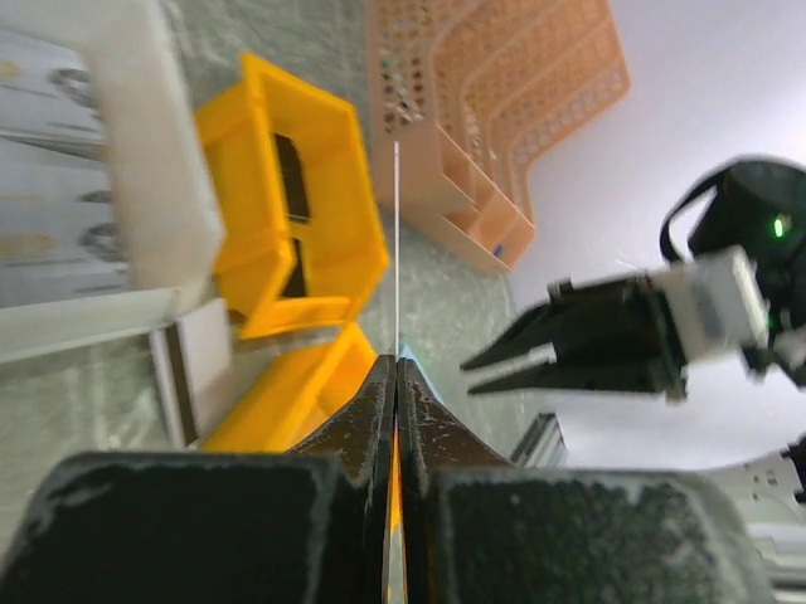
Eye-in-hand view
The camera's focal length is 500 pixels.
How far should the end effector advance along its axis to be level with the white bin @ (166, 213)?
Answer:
About 12.9 centimetres, forward only.
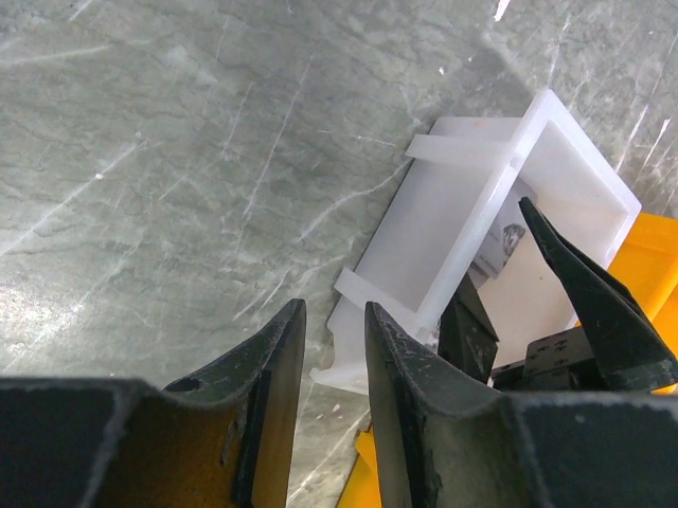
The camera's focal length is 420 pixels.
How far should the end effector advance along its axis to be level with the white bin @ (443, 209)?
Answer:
About 7.6 centimetres, forward only.
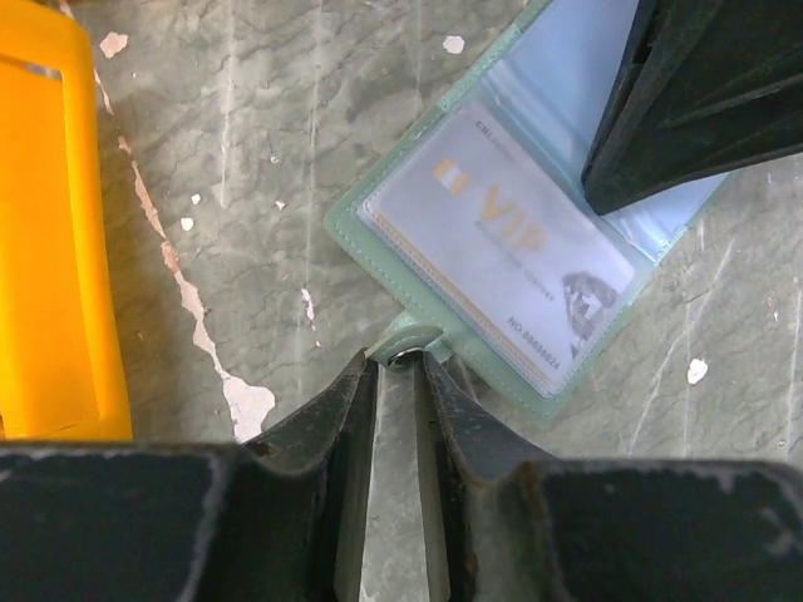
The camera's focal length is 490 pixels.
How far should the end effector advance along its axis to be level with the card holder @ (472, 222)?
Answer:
About 5.1 centimetres, forward only.
